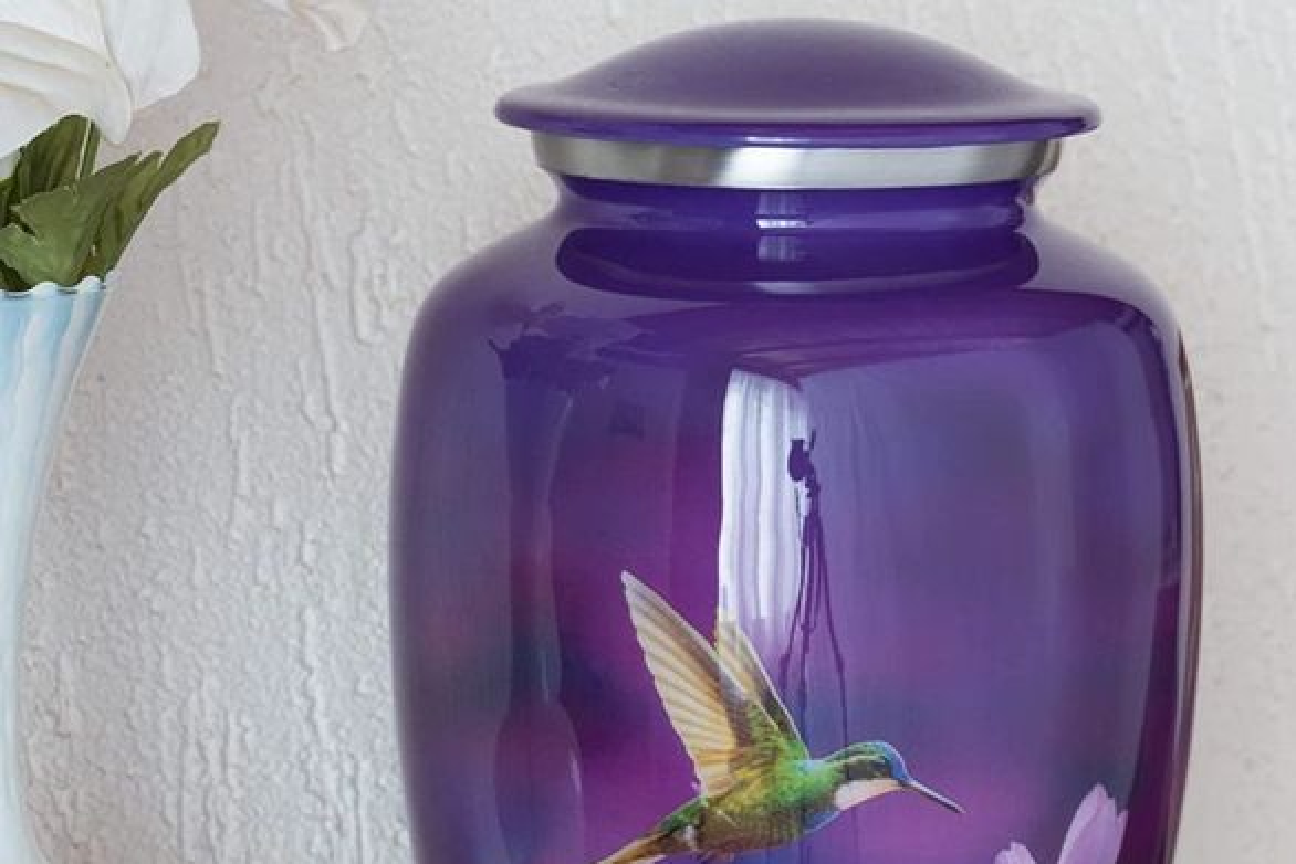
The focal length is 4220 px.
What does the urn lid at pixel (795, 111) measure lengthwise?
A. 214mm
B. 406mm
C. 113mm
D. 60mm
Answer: C. 113mm
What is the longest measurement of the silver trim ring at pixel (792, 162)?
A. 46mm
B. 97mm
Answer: B. 97mm
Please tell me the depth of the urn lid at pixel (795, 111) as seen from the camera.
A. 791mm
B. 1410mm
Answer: A. 791mm
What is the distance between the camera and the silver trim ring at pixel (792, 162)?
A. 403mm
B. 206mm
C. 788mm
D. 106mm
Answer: C. 788mm
